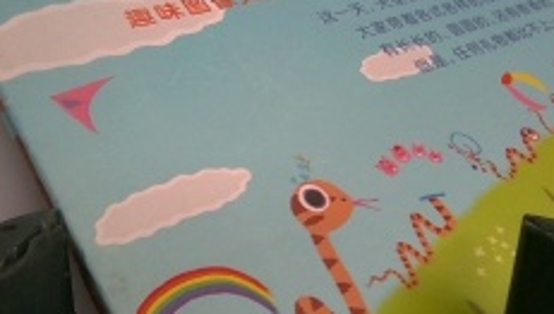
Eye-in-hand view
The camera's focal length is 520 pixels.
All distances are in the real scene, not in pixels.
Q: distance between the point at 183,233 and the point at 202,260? 0.6 cm
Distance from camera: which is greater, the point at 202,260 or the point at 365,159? The point at 365,159
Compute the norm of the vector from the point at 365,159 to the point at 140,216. 4.8 cm
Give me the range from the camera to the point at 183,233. 8.9 cm
